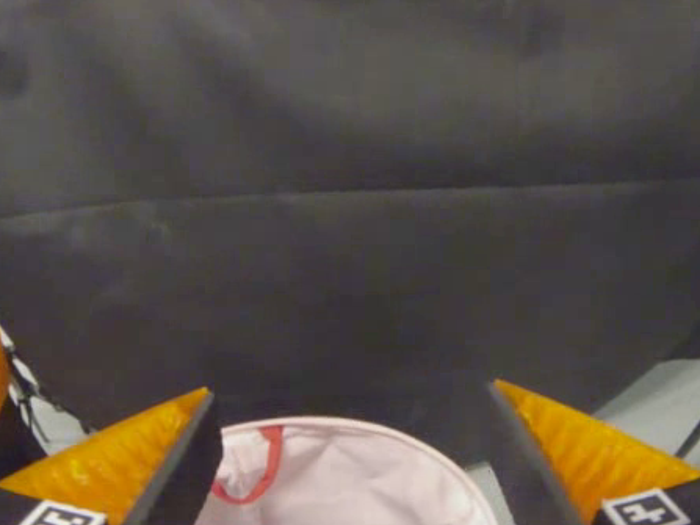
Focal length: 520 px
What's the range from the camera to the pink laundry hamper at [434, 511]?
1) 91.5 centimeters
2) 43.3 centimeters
2
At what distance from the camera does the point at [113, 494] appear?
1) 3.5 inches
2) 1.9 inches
1
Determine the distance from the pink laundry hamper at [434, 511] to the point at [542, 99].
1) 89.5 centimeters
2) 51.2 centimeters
2
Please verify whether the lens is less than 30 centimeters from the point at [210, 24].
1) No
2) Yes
1
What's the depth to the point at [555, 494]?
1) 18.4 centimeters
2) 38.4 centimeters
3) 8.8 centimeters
3
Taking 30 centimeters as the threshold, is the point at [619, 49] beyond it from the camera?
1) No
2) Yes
2
